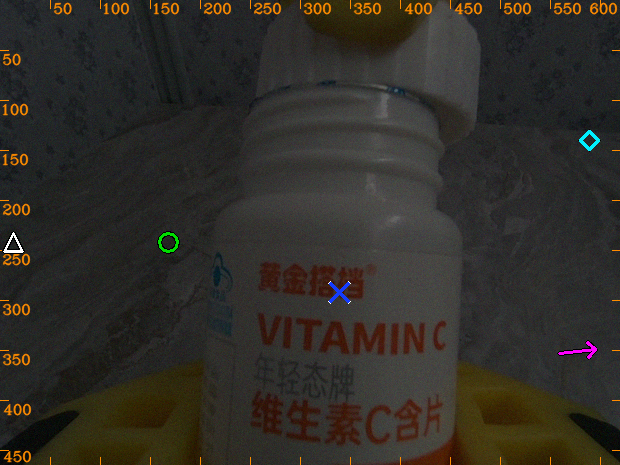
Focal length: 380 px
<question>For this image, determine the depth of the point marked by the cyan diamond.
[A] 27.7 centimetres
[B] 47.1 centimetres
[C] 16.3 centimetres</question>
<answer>[B]</answer>
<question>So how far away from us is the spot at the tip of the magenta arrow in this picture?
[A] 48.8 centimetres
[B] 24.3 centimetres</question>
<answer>[B]</answer>
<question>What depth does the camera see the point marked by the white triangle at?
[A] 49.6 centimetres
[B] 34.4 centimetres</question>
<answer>[B]</answer>
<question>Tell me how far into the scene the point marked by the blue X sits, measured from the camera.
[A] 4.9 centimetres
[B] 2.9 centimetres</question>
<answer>[A]</answer>
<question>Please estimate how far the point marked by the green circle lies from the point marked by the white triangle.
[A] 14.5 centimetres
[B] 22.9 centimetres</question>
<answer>[A]</answer>
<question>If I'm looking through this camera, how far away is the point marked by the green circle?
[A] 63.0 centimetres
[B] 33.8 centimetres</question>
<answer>[B]</answer>
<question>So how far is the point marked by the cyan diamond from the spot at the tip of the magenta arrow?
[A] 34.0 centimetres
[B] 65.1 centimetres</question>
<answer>[A]</answer>
